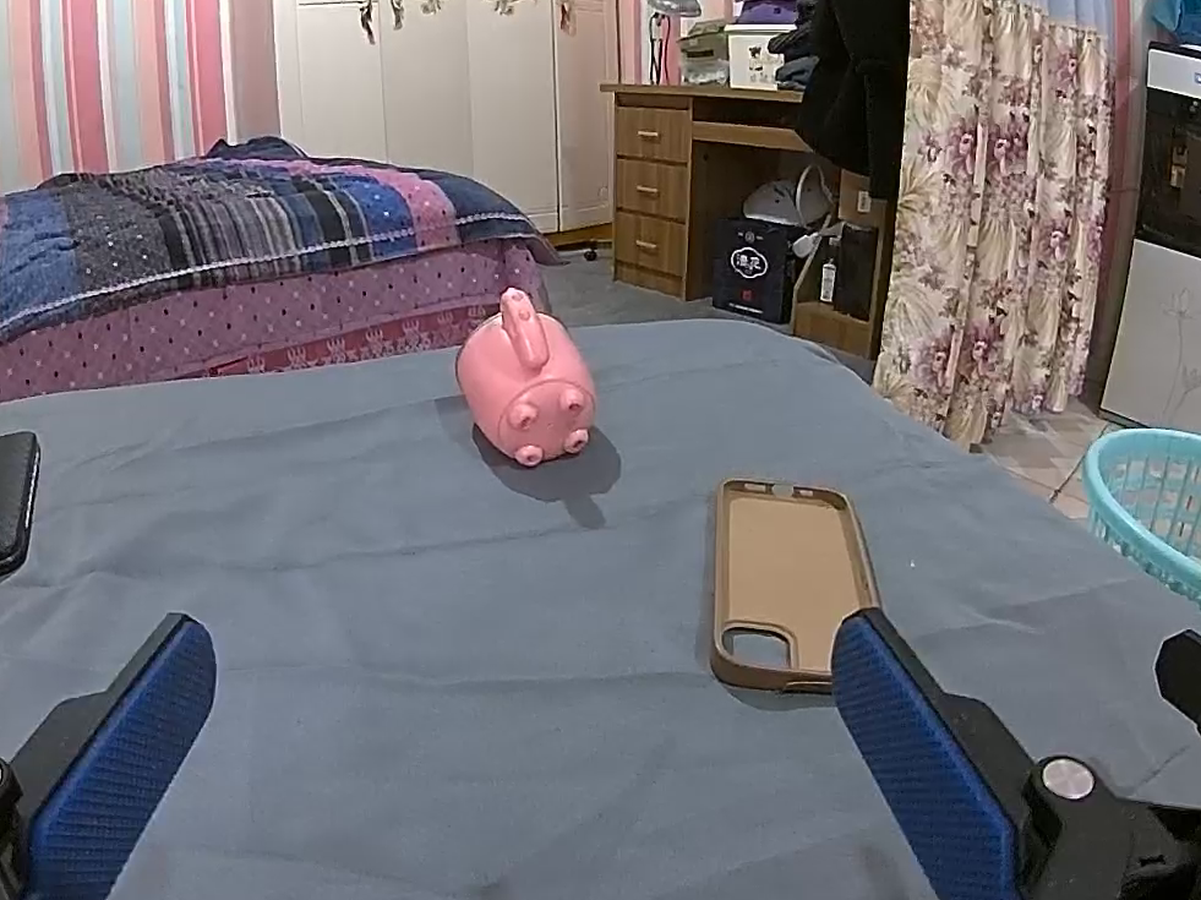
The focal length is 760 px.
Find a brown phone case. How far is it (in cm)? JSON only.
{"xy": [792, 581], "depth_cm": 33.1}
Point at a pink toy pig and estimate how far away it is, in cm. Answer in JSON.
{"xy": [527, 388], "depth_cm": 42.5}
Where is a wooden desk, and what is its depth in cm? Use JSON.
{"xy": [704, 170], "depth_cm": 238.9}
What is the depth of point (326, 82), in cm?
247.8
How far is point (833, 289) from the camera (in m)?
2.142
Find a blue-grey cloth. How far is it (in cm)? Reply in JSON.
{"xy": [398, 734], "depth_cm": 25.9}
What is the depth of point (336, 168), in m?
1.641
